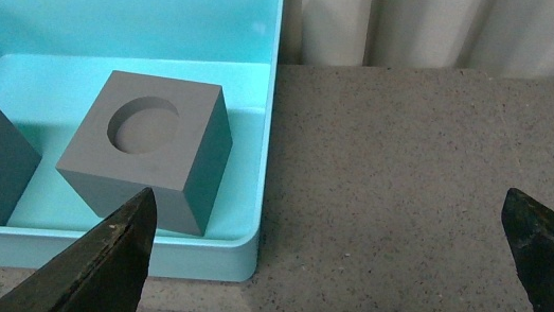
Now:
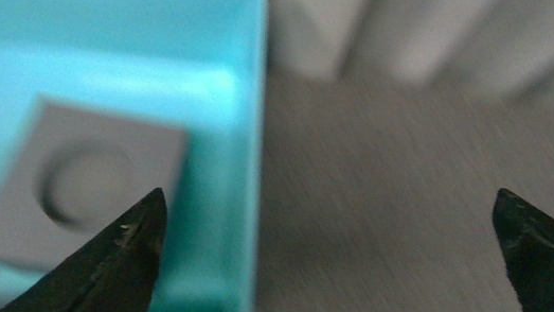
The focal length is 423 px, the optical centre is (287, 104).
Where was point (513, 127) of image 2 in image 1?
[536, 97]
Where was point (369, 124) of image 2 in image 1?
[390, 99]
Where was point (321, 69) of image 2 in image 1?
[346, 58]
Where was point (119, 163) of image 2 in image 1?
[169, 114]
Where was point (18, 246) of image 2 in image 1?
[95, 165]
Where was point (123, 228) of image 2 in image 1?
on the gripper
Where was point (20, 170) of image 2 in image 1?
[98, 117]
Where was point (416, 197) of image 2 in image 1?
[437, 158]
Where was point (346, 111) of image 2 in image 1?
[369, 90]
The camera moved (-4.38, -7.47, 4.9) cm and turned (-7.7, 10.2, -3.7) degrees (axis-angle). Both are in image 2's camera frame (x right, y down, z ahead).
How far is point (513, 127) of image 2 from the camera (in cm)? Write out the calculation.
Match in image 1: (536, 97)
Lens distortion: small
Without the rotation = (536, 97) rotated by (7.7, -10.2, 3.7) degrees = (447, 55)
Shift in y = 55 - 127 = -72 px
Pixels from centre = 55 - 104 = -49 px
Depth = (focal length * move down - pixels from centre * move ahead) / shift = (423 * (-7.47) - (-49) * 4.9) / (-72) = (-3159.81 - (-240.1)) / (-72) = -2919.71 / (-72) = 40.6 cm
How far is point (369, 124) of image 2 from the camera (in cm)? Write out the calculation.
Match in image 1: (390, 99)
Lens distortion: small
Without the rotation = (390, 99) rotated by (7.7, -10.2, 3.7) degrees = (315, 47)
Shift in y = 47 - 124 = -77 px
Pixels from centre = 47 - 104 = -57 px
Depth = (focal length * move down - pixels from centre * move ahead) / shift = (423 * (-7.47) - (-57) * 4.9) / (-77) = (-3159.81 - (-279.3)) / (-77) = -2880.51 / (-77) = 37.4 cm
